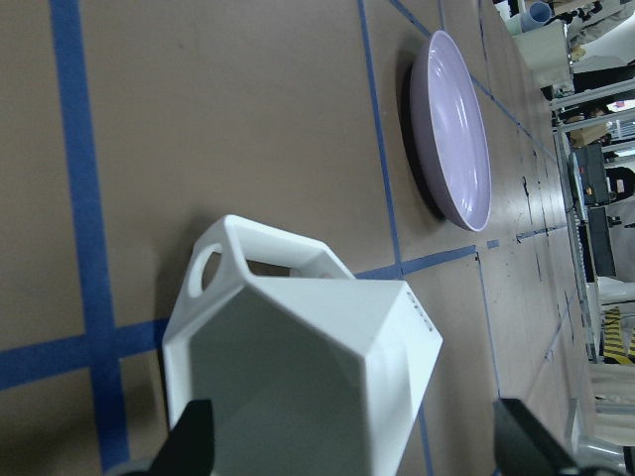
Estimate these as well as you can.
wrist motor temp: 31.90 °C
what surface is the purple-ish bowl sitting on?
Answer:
a brown tabletop
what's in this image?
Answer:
A wrist-level view of a brown tabletop marked with blue lines, with a white faceted container up close, a lavender bowl further off, dark gripper tips at the bottom edge and a cluttered background at right.
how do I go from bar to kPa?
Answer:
Multiply bar by 100 to get kPa.
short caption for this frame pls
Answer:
White angular container and lavender bowl on taped table
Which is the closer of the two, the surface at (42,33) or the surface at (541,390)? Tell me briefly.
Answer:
That's the surface at (42,33).
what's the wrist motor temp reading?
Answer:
The wrist motor temperature reads 31.90 °C.
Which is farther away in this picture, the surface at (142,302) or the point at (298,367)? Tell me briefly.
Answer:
The more distant is the surface at (142,302).
